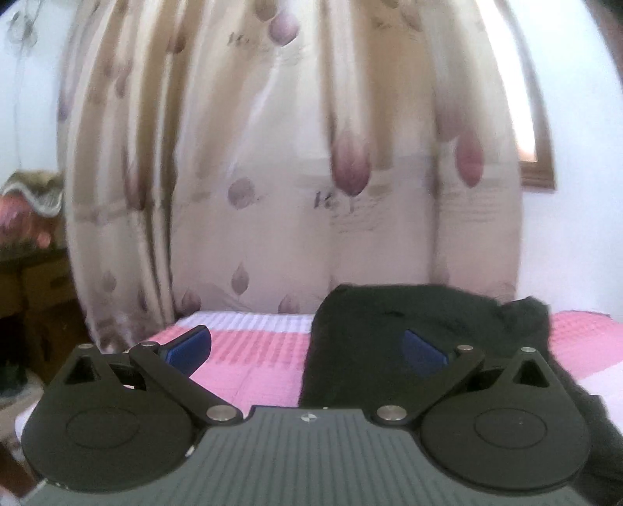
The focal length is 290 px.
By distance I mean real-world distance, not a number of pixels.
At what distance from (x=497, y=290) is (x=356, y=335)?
52.3 centimetres

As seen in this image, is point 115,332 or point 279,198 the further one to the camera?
point 115,332

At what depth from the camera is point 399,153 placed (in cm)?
58.4

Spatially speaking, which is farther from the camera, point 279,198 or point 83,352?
point 279,198

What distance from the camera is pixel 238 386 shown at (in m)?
0.41

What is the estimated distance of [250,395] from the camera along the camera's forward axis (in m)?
0.39

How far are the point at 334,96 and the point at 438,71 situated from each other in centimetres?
24.6

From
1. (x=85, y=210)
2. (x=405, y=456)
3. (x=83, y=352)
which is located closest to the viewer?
(x=405, y=456)

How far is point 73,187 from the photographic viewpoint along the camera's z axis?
723 mm

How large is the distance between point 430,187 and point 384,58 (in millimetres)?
332

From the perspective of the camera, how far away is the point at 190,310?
0.77 meters

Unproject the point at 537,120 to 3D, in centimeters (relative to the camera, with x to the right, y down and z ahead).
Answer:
(59.7, -36.3, 51.0)

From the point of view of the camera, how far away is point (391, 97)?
0.56 m

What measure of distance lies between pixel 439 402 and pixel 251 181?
70.1cm

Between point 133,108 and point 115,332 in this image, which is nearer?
point 133,108

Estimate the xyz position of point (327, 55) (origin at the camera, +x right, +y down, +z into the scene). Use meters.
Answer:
(0.046, -0.473, 0.546)

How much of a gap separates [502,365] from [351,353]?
197mm

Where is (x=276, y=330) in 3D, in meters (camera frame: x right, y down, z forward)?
(-0.070, 0.159, 0.641)

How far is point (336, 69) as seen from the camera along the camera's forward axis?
537mm

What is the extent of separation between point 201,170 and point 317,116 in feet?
1.04

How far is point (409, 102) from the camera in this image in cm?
54.6

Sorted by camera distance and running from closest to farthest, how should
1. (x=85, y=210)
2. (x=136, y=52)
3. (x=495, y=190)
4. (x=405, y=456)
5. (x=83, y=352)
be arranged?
(x=405, y=456) → (x=83, y=352) → (x=495, y=190) → (x=136, y=52) → (x=85, y=210)

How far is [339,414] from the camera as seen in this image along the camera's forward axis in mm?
61
